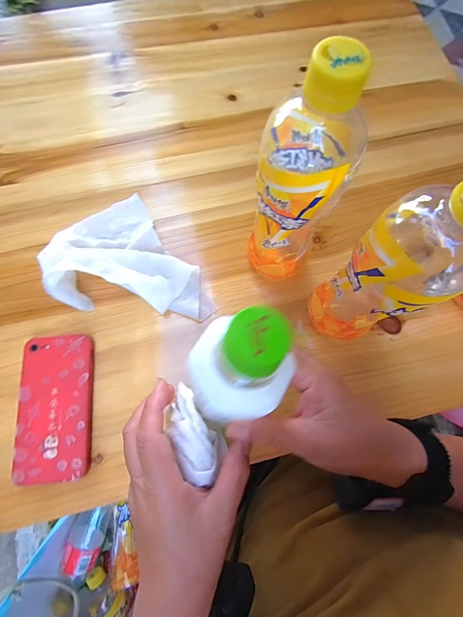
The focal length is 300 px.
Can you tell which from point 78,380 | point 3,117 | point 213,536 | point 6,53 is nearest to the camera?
point 213,536

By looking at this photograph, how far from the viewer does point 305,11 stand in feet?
1.57

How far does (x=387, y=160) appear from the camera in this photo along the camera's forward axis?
405mm

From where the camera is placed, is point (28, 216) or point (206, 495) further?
point (28, 216)

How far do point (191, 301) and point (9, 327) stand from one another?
0.654 ft

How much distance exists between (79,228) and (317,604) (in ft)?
1.37

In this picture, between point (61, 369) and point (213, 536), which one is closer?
point (213, 536)

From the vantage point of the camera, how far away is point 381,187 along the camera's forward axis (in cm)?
39.6

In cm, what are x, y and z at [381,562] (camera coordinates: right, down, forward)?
(11.3, 19.2, 22.8)

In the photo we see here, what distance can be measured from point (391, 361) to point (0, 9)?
1827mm

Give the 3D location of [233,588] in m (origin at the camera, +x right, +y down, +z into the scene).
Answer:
(0.002, 0.212, 0.229)

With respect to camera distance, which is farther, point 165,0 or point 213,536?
point 165,0

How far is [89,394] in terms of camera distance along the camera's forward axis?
30.4 cm

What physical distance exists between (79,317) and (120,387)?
9.1cm

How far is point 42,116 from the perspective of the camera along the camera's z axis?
40.5 cm

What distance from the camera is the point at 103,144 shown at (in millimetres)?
400

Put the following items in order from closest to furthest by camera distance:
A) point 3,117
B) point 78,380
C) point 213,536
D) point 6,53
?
point 213,536 < point 78,380 < point 3,117 < point 6,53

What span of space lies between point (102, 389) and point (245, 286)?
186mm

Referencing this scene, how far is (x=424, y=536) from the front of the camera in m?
0.23

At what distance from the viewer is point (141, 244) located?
0.34 m

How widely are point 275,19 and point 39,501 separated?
0.70 meters

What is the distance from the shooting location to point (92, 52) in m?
0.44

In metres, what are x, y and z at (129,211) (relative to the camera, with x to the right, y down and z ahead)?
(-0.124, -0.117, 0.367)
